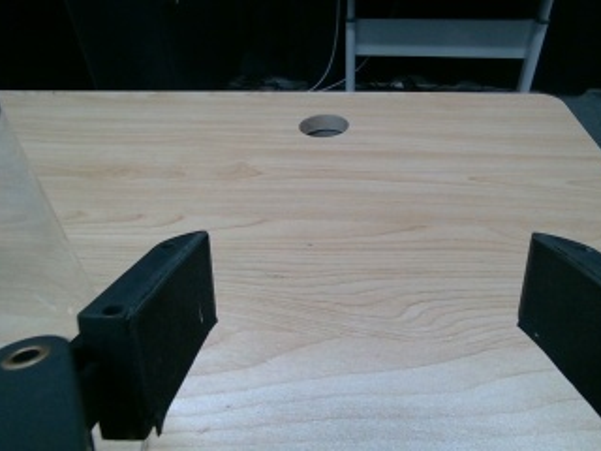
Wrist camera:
- pixel of the worktop: (x=385, y=205)
